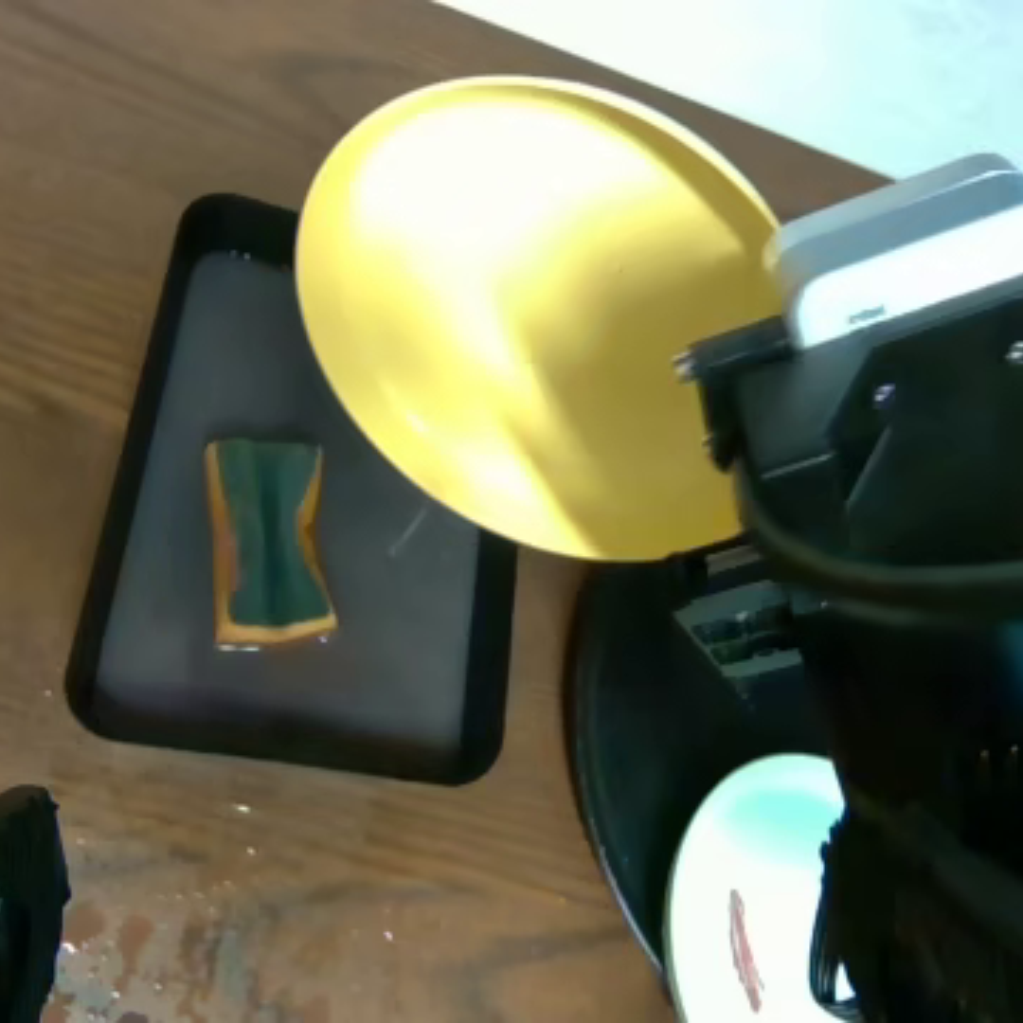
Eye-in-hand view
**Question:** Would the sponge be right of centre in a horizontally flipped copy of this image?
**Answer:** Yes.

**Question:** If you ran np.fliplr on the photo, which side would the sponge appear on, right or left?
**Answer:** Right.

